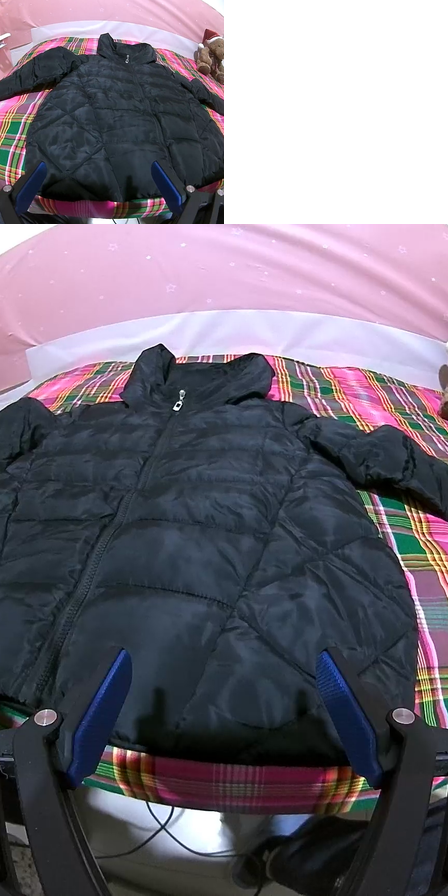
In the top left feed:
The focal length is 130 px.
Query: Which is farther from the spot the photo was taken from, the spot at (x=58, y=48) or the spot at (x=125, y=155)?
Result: The spot at (x=58, y=48)
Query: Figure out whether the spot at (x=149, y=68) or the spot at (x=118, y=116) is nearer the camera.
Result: The spot at (x=118, y=116)
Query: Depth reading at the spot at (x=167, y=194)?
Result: 7.2 centimeters
